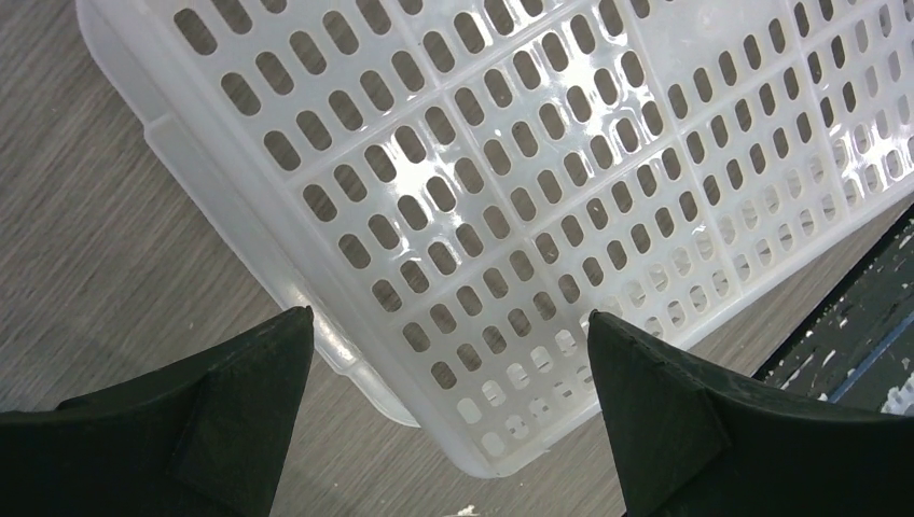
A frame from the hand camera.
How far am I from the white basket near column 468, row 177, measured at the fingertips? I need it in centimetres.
My estimate: 4.7 cm.
